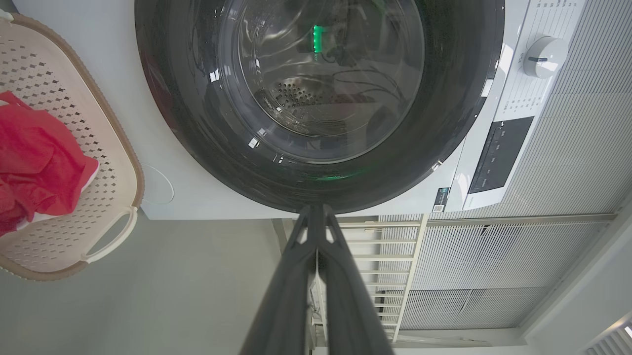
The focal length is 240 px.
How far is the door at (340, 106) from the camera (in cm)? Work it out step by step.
Actual size ≈ 47.7 cm
Edge pixels: (158, 106), (481, 106)
Size in the image = 481 - 158 = 323 px
Depth = focal length · actual size / size in the image = 240 · 47.7 / 323 = 35.4 cm
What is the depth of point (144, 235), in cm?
59.3
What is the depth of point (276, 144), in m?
0.450
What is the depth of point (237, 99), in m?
0.410
